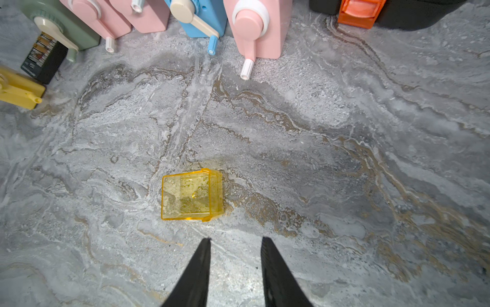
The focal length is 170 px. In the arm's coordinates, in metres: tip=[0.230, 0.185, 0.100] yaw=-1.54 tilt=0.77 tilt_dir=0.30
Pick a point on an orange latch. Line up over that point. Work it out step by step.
Orange latch: at (359, 12)
Where the gripper would land: (260, 226)
Gap right in the image ≈ 0.109 m
Gap up in the image ≈ 0.191 m
Image right, in the arm's axes = (cos(yaw), sin(yaw)) = (cos(-1.54), sin(-1.54)) = (0.031, -1.000)
Image up, in the arm's axes = (-sin(yaw), cos(yaw)) = (1.000, 0.031)
Move = gap right · image right + gap up · image up = 0.109 · (0.031, -1.000) + 0.191 · (1.000, 0.031) = (0.194, -0.103) m
Goal = tip + move = (0.230, 0.185) + (0.194, -0.103) = (0.424, 0.082) m
Distance to move = √(0.194² + (-0.103)²) = 0.220 m
Lined up already (within 0.02 m)? 0.220 ≥ 0.02, so no
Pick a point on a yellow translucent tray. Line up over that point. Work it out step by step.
Yellow translucent tray: at (191, 191)
Where the gripper would land: (260, 226)
Gap right in the image ≈ -0.082 m
Gap up in the image ≈ 0.035 m
Image right, in the arm's axes = (cos(yaw), sin(yaw)) = (cos(-1.54), sin(-1.54)) = (0.031, -1.000)
Image up, in the arm's axes = (-sin(yaw), cos(yaw)) = (1.000, 0.031)
Move = gap right · image right + gap up · image up = -0.082 · (0.031, -1.000) + 0.035 · (1.000, 0.031) = (0.032, 0.083) m
Goal = tip + move = (0.230, 0.185) + (0.032, 0.083) = (0.262, 0.268) m
Distance to move = √(0.032² + 0.083²) = 0.089 m
Lined up already (within 0.02 m)? 0.089 ≥ 0.02, so no
